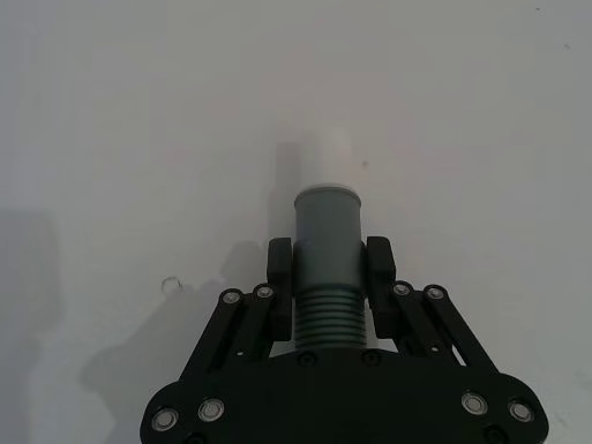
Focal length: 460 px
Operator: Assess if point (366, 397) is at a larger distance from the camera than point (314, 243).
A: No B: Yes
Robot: A
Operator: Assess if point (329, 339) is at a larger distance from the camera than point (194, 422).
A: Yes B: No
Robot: A
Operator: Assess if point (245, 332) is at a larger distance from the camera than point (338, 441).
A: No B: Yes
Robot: B
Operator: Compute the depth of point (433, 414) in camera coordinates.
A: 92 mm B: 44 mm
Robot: A
